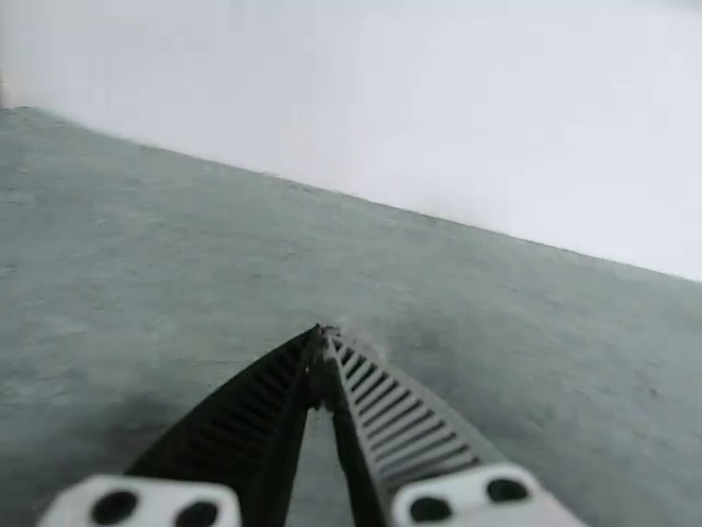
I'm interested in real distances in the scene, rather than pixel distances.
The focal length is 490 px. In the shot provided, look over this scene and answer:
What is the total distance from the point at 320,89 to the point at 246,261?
171 mm

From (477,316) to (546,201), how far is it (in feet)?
0.503

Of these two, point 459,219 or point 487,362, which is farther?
point 459,219

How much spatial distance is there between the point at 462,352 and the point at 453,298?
5.6 cm

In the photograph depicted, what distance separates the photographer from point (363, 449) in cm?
8.8

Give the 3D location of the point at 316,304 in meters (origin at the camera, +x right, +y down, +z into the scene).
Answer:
(-0.022, 0.026, 0.321)

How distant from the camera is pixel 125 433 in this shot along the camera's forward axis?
0.224 meters

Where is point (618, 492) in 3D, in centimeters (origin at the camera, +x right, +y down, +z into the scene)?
(12.8, 11.0, 23.8)

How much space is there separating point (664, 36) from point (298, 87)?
0.277 meters

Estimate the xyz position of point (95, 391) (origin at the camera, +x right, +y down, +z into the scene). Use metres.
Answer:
(-0.123, 0.062, 0.240)

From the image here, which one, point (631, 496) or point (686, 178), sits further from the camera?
point (686, 178)

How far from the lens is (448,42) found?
1.252 ft

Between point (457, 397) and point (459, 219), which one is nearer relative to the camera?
point (457, 397)

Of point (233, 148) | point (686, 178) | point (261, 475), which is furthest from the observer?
point (233, 148)

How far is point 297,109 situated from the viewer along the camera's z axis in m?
0.434

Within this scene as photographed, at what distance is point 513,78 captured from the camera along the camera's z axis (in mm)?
385

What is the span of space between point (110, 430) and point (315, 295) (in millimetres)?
145

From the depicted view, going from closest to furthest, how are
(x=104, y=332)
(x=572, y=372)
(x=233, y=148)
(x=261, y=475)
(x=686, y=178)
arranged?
(x=261, y=475)
(x=104, y=332)
(x=572, y=372)
(x=686, y=178)
(x=233, y=148)

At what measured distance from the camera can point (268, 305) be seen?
313 millimetres

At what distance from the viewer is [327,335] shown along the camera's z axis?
0.407ft

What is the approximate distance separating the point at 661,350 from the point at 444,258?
6.34 inches

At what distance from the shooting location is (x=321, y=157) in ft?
1.481

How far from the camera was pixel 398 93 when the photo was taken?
0.409 meters
